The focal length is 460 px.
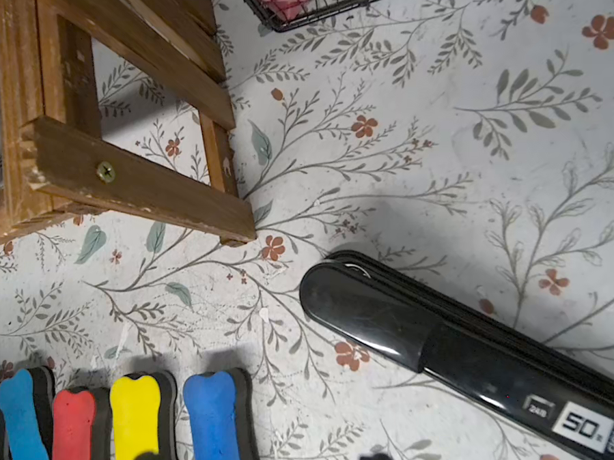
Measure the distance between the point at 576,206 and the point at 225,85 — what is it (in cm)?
22.5

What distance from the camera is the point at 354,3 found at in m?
0.294

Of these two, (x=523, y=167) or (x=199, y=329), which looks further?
(x=199, y=329)

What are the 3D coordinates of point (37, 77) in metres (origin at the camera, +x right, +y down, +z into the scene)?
(-0.108, -0.057, 0.172)

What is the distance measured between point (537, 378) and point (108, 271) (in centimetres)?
27.8

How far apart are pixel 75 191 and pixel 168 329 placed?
175 millimetres

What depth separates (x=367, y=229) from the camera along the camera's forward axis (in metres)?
0.278

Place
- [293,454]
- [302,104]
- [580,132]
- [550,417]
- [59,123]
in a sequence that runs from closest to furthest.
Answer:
[59,123] → [550,417] → [580,132] → [293,454] → [302,104]

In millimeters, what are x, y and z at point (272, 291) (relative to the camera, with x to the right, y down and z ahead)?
(-24, 36, 291)

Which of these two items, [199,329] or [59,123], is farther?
[199,329]

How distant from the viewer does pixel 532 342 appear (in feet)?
0.787

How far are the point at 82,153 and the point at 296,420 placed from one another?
190mm

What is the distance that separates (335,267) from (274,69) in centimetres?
15.5

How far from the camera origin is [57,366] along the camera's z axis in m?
0.336

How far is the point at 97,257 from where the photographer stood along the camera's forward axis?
0.337 m

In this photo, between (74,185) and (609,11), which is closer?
(74,185)

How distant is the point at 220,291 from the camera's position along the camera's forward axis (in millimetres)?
302

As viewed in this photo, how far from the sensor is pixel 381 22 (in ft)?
0.956

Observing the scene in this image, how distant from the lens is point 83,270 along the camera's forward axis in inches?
13.36

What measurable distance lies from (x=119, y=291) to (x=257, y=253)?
113 mm

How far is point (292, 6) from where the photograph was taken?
29.0cm

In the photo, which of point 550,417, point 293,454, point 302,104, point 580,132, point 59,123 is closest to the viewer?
point 59,123

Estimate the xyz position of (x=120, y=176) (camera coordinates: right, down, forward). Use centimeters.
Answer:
(-7.6, -2.0, 17.8)
